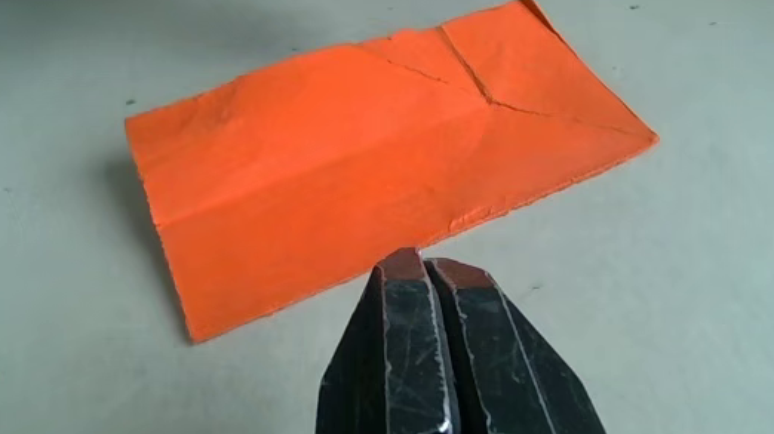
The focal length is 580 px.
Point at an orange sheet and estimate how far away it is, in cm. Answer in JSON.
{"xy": [343, 154], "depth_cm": 17.2}
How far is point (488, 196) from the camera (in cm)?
17.0
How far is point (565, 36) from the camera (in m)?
0.210
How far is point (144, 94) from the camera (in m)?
0.207
